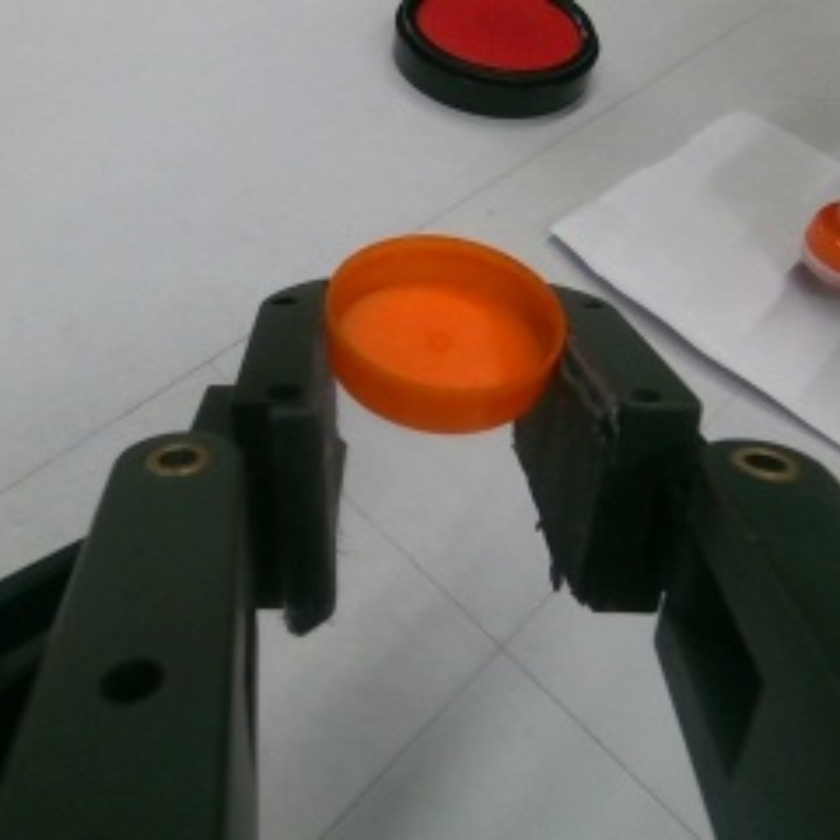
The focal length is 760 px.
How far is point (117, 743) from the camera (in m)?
0.05
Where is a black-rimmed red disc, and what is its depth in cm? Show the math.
Position in the image: (498, 57)
Edge pixels: (397, 57), (596, 57)
Apparent size = 596 − 397 = 199 px
Physical size ≈ 6.5 cm
Distance from the camera = focal length × physical size ÷ apparent size = 760 × 6.5 ÷ 199 = 24.8 cm
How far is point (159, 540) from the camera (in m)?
0.07
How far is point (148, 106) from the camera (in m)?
0.23
